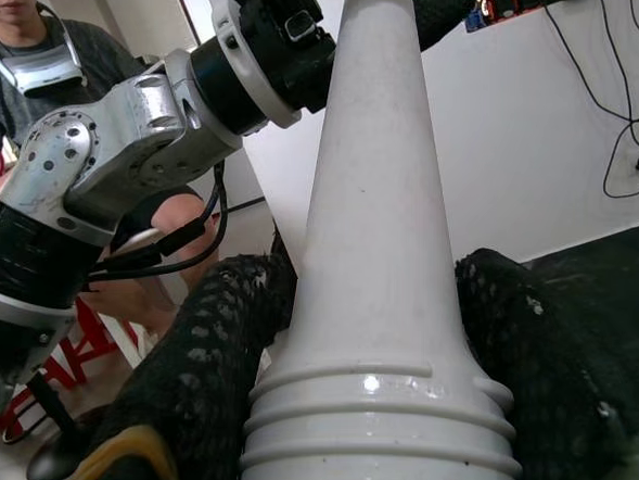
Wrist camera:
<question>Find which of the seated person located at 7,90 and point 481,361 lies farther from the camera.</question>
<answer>the seated person located at 7,90</answer>
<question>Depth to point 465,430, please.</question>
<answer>~6.2 centimetres</answer>
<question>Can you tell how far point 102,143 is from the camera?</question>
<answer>~23.5 centimetres</answer>
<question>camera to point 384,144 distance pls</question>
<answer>~10.6 centimetres</answer>
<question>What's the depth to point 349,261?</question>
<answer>~8.4 centimetres</answer>
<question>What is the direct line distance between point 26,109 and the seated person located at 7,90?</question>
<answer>~5.7 centimetres</answer>
